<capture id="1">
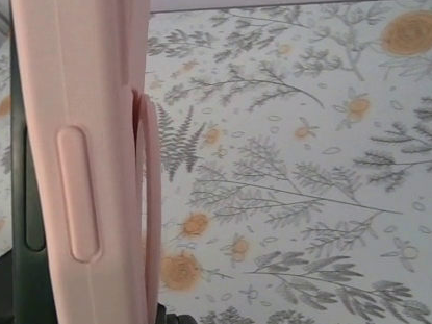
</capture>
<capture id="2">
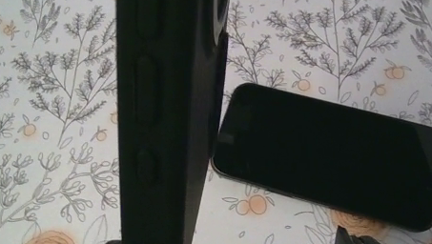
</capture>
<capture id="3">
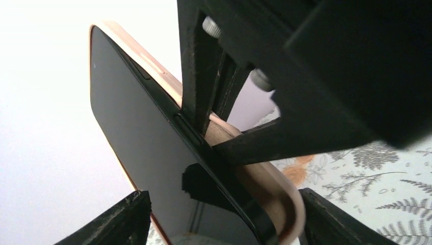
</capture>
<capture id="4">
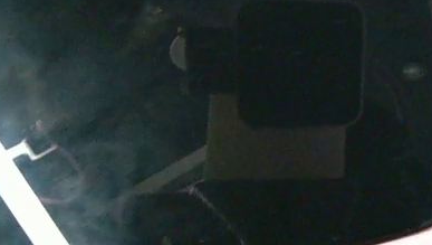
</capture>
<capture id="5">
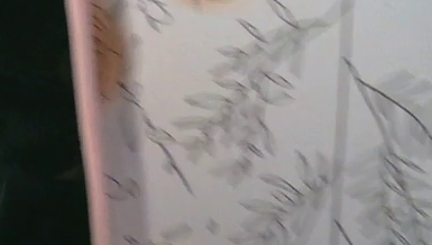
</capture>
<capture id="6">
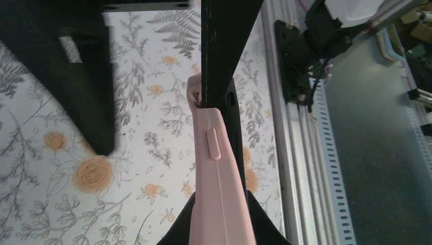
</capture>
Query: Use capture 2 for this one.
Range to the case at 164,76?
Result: Roughly 0.068 metres from the viewpoint.
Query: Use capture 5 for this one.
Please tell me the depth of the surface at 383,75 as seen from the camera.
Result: Maybe 0.128 metres.
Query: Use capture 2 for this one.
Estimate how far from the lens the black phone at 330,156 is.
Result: 0.269 metres, roughly.
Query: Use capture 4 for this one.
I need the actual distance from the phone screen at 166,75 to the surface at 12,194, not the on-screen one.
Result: My estimate is 0.035 metres.
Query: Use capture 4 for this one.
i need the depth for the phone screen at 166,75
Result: About 0.087 metres from the camera.
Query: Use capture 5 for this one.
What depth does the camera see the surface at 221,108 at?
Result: About 0.123 metres.
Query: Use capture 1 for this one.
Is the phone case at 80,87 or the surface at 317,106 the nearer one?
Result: Looks like the phone case at 80,87.
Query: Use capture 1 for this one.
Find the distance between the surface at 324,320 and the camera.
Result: It's about 0.281 metres away.
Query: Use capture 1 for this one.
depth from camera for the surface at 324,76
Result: That's 0.370 metres.
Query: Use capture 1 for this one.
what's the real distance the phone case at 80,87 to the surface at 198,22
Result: Around 0.443 metres.
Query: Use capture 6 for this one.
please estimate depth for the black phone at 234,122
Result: Close to 0.095 metres.
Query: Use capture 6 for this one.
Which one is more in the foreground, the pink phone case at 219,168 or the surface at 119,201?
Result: It's the pink phone case at 219,168.
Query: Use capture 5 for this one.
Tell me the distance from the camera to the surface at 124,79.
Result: Maybe 0.120 metres.
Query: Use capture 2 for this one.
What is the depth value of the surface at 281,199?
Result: 0.268 metres, roughly.
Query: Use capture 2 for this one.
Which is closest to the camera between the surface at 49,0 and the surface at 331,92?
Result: The surface at 331,92 is nearer.
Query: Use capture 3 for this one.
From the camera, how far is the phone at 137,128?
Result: It's 0.113 metres away.
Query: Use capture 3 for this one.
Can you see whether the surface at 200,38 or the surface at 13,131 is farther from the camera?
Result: That would be the surface at 13,131.
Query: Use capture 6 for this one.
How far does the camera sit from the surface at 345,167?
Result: Approximately 0.431 metres.
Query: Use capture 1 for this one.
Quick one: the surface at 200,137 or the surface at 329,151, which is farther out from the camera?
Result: The surface at 200,137 is the farther one.
